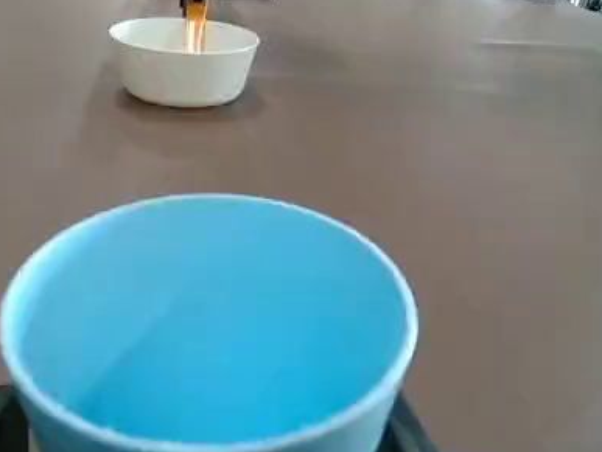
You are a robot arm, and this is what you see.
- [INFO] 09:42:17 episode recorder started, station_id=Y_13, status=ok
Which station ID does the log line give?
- The log line gives the station ID as Y_13.
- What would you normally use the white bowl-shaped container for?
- Holding food or small items
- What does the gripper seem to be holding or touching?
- The gripper seems to be holding the blue cup.
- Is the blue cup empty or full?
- It looks empty
- In this picture, how far from the camera is the blue cup near (x=209, y=396)?
- About 15.6 centimeters.
